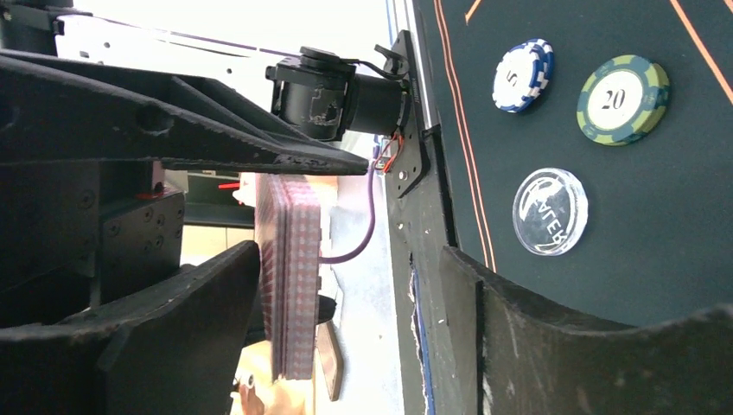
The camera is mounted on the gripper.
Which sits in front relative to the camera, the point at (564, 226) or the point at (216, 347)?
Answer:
the point at (216, 347)
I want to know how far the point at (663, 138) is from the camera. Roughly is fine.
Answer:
155 mm
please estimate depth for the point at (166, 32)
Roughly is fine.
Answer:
351 mm
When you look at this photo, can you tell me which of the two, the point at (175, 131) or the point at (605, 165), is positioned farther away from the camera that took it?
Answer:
the point at (605, 165)
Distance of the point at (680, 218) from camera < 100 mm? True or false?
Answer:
false
